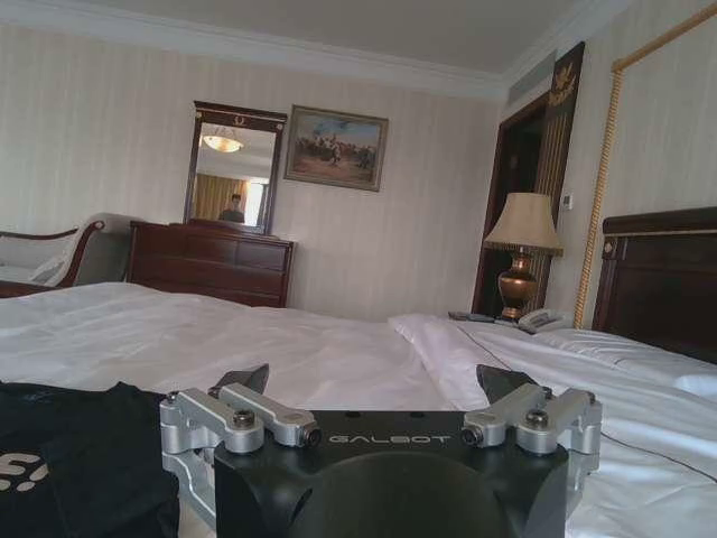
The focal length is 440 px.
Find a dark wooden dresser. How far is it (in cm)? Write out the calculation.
Location: (185, 258)
Endpoints: (131, 249), (289, 276)
Size in the image = √((289 - 131)² + (276 - 249)²) = 160 px
True size ≈ 114.9 cm
Depth = focal length · true size / size in the image = 440 · 114.9 / 160 = 316.0 cm
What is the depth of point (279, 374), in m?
0.857
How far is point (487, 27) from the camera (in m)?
3.008
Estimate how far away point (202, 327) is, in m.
1.160
